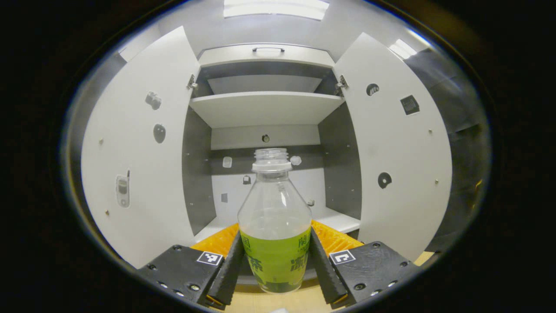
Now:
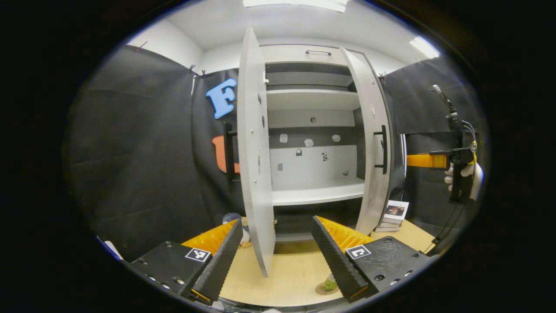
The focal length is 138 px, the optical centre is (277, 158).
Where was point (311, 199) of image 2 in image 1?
hidden
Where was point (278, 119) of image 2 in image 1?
[221, 139]
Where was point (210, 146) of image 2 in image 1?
hidden
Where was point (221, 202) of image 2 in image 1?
hidden
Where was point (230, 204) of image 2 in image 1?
hidden
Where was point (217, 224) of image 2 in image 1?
hidden
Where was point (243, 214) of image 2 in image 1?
hidden
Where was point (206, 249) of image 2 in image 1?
on the gripper
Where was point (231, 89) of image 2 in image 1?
hidden
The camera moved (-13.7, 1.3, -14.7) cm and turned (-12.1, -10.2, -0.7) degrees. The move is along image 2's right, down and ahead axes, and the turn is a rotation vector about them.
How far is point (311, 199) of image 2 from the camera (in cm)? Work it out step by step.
Match in image 1: hidden, so can't triangulate
Depth by eye ≈ 46.6 cm
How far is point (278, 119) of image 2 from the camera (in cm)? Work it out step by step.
Match in image 1: (221, 139)
Lens distortion: too large to triangulate
Depth by eye ≈ 69.2 cm
